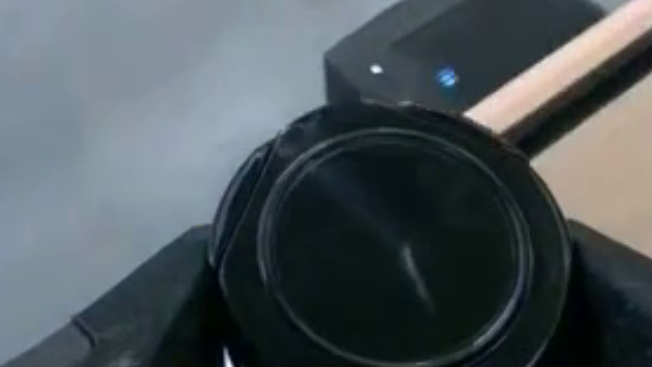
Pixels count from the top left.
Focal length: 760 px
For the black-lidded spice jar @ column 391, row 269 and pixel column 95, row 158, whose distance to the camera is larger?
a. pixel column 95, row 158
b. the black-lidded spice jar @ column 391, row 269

a

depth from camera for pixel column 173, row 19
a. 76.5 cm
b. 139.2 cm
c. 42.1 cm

b

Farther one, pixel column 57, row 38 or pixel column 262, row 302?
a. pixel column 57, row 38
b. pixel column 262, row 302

a

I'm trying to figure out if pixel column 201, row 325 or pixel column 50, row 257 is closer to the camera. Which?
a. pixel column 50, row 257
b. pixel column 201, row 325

b

